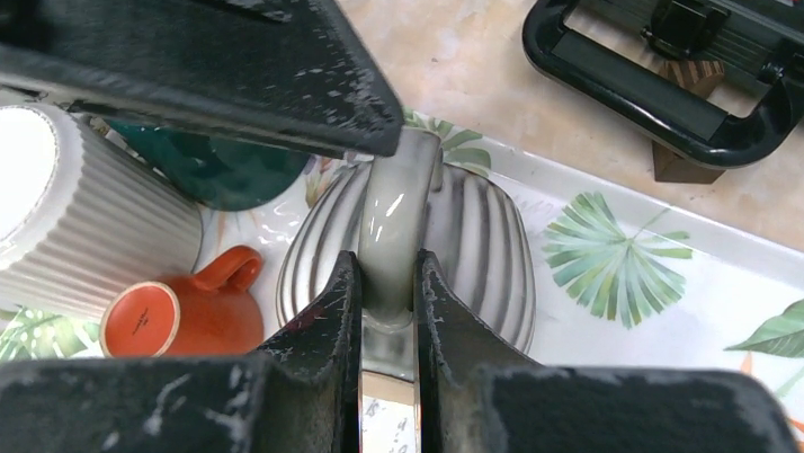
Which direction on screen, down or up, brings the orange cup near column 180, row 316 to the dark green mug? up
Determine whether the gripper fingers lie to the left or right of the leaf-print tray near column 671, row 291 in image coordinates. left
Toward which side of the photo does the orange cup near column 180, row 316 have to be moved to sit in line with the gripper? right
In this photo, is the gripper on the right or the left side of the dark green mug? right
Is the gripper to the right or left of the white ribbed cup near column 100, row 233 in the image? right
